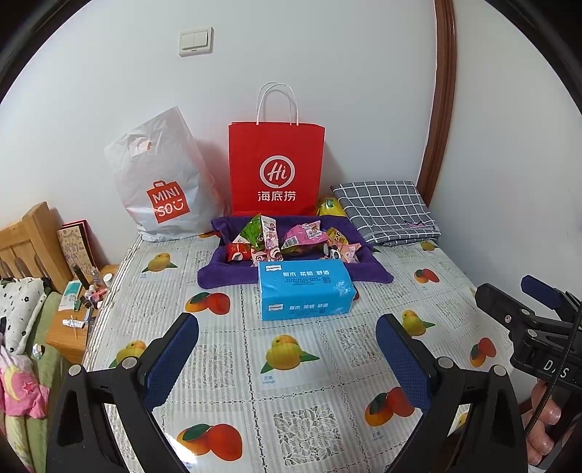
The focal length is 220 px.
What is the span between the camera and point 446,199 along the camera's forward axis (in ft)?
2.135

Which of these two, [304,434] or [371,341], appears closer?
[304,434]

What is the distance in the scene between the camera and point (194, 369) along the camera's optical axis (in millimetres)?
272

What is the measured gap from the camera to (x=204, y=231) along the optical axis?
55.1cm

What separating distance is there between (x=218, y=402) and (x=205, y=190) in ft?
1.425

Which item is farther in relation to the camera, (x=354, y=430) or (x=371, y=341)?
(x=371, y=341)

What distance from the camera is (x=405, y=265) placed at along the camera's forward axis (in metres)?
0.502

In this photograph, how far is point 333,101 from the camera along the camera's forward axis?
20.57 inches

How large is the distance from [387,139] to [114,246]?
1.021 meters

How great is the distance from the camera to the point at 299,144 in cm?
48.3

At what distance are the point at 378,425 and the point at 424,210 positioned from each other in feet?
2.284

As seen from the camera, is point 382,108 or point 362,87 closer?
point 362,87

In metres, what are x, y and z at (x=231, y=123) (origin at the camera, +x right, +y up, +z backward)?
(-0.148, 0.345, -0.514)

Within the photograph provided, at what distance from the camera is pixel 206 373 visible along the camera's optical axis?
26.8 centimetres

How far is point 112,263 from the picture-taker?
678 mm

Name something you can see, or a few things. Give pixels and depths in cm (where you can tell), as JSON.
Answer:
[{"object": "yellow packet", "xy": [329, 207], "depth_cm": 62.0}, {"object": "red paper bag", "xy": [276, 169], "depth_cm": 50.9}, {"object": "purple cloth", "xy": [226, 273], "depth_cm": 40.4}, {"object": "white Miniso plastic bag", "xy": [160, 186], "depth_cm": 43.4}, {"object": "cluttered wooden nightstand", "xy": [73, 328]}, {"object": "folded grey checked cloth", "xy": [386, 211], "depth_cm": 63.3}]

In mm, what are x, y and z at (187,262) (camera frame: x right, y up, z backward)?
(-220, -22, -462)

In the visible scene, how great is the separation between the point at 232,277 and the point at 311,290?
0.155 m
